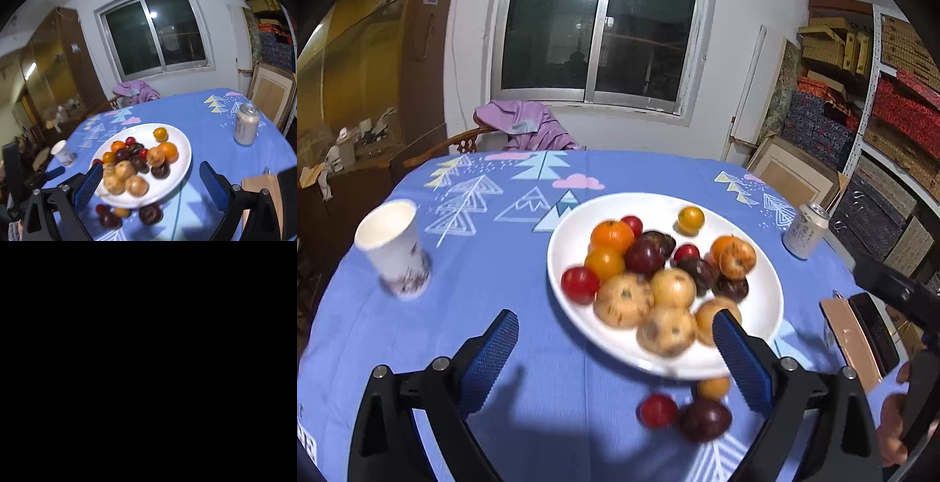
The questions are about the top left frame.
> How far into the scene is the small yellow-orange fruit at x=160, y=134, counting from the camera?
0.311 m
> How far into the scene is the surface at x=89, y=207, counting from the camera?
0.203 m
> How far into the scene is the surface at x=178, y=90, counting from the camera?
1.339 m
> How far into the scene is the surface at x=129, y=42, counting from the camera?
1.244 m
